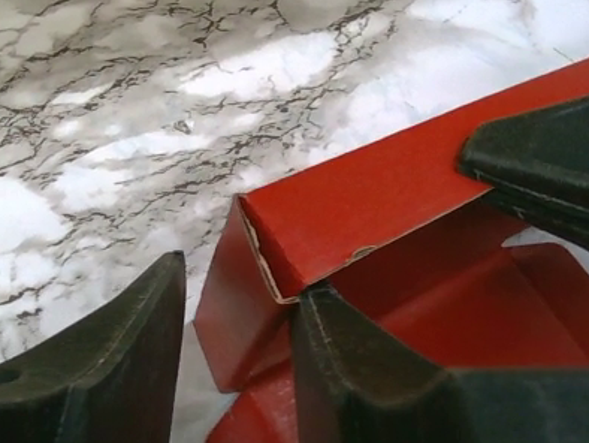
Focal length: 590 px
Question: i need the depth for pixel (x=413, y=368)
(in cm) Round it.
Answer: Pixel (x=413, y=368) sits about 8 centimetres away.

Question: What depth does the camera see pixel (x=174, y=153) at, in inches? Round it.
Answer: 8 inches, roughly.

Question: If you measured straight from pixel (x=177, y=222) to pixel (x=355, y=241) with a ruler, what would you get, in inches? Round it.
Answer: They're about 4 inches apart.

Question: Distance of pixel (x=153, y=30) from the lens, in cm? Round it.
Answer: 23 centimetres.

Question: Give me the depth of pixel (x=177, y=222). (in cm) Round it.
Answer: 20 centimetres, roughly.

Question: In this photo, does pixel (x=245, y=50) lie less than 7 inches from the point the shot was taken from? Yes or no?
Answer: no

